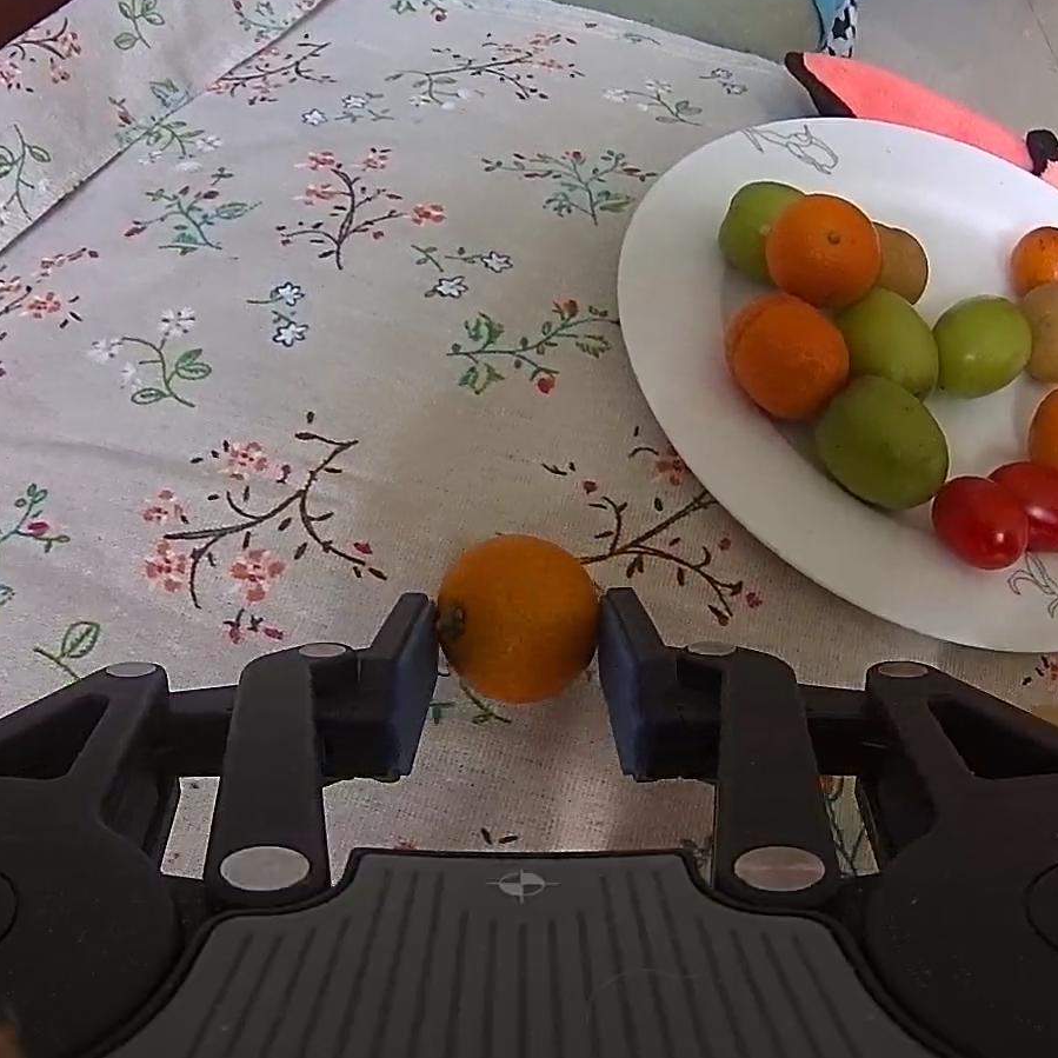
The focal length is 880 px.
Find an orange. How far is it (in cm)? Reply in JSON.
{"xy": [519, 614], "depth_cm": 14.3}
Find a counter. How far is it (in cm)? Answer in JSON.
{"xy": [78, 343], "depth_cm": 22.3}
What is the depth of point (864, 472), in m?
0.20
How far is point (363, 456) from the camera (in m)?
0.21
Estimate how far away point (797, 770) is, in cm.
7.5
